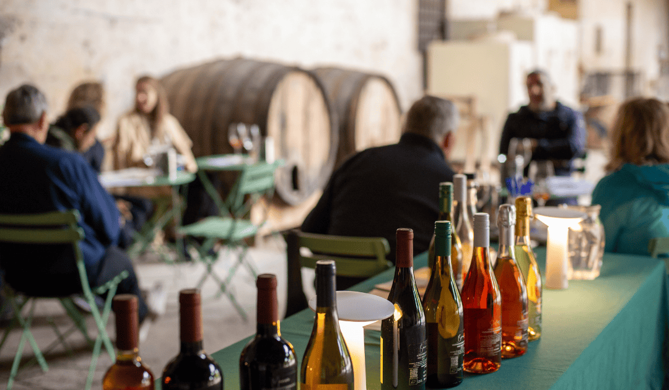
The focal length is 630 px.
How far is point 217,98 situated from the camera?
15.9 ft

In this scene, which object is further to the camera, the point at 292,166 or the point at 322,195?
the point at 292,166

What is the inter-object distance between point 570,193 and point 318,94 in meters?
2.69

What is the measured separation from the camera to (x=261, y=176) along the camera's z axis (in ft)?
12.9

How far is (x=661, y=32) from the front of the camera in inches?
812

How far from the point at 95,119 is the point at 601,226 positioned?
298 centimetres

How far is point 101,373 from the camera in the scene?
2.82 m

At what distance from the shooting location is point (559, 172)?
4.37m

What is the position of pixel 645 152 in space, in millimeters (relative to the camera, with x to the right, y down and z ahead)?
(1150, -157, 2344)

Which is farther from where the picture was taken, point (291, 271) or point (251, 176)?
point (251, 176)

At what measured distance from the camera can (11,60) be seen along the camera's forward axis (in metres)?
4.34

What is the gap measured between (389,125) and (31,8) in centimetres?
335

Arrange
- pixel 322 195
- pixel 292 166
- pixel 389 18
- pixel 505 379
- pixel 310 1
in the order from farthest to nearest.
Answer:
pixel 389 18 > pixel 310 1 > pixel 292 166 > pixel 322 195 > pixel 505 379

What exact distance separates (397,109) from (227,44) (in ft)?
5.85

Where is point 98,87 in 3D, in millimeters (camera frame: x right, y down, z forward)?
(-1570, -714, 4207)

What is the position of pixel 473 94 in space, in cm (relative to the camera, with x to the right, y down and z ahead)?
(198, -143, 902)

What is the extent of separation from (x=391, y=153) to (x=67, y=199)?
4.55 ft

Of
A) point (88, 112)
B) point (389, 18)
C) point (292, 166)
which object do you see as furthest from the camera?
point (389, 18)

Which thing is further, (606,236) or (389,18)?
(389,18)

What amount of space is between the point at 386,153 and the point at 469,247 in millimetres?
776

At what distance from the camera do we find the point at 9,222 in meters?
2.50

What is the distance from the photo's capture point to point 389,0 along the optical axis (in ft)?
27.7

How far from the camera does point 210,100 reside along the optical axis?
4.87m
